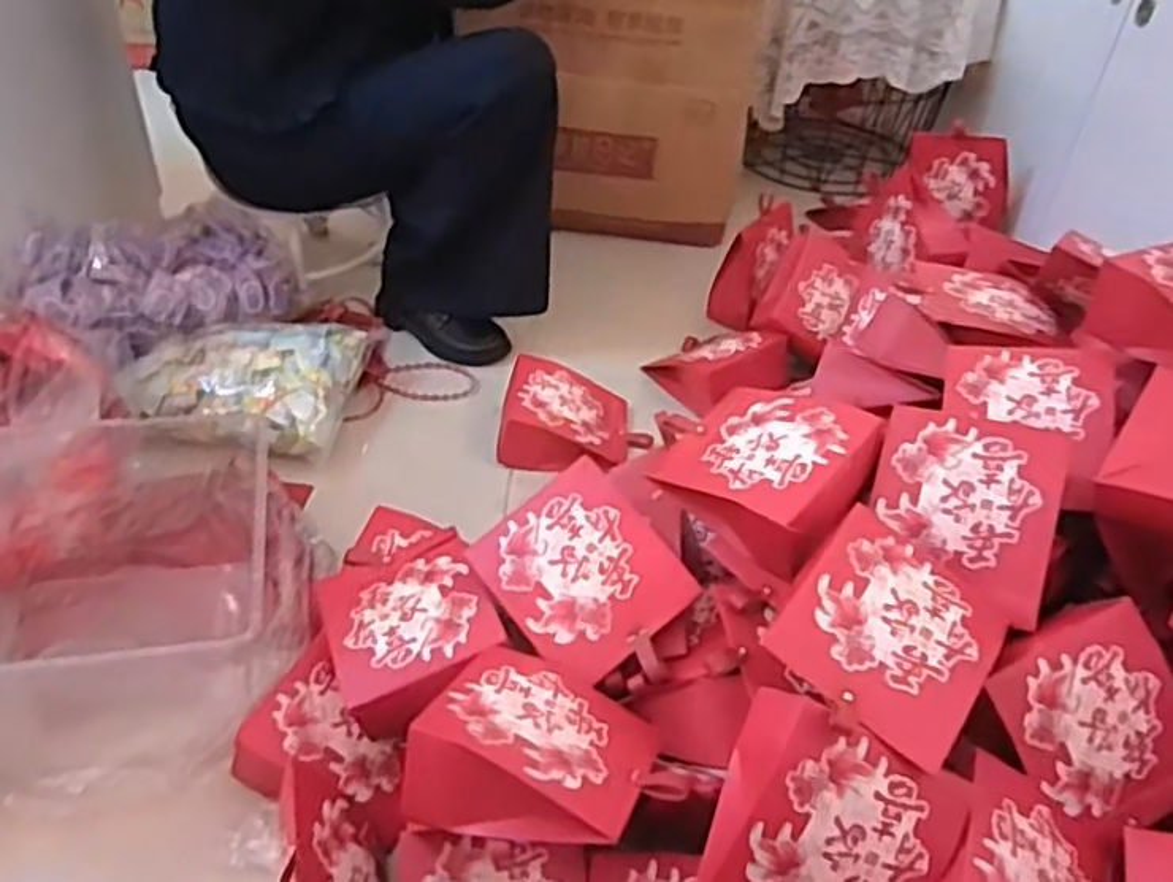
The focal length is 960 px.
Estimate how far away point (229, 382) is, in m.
1.260
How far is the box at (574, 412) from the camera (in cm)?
131.3
